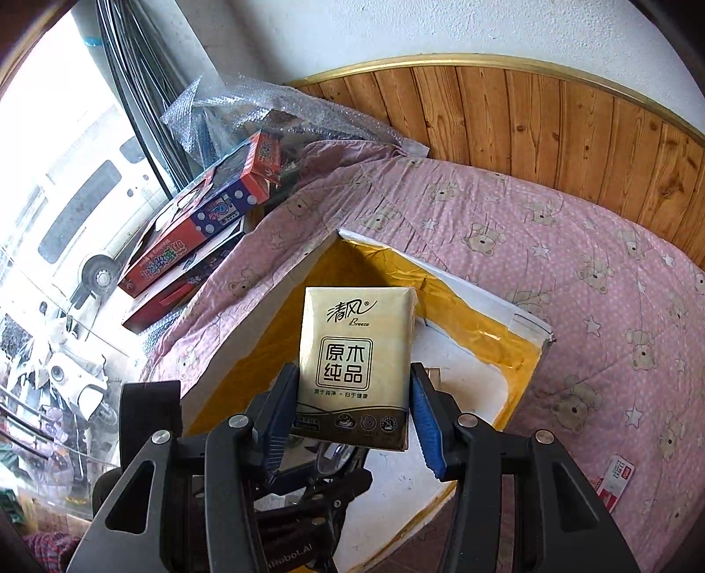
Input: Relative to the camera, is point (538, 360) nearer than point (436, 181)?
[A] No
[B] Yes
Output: B
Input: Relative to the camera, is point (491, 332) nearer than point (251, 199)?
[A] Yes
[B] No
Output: A
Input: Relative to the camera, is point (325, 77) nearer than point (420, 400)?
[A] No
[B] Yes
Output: A
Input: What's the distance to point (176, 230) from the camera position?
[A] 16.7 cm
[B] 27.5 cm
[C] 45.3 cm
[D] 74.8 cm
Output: C
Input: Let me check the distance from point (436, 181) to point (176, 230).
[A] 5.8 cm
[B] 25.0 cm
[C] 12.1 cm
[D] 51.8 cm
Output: D
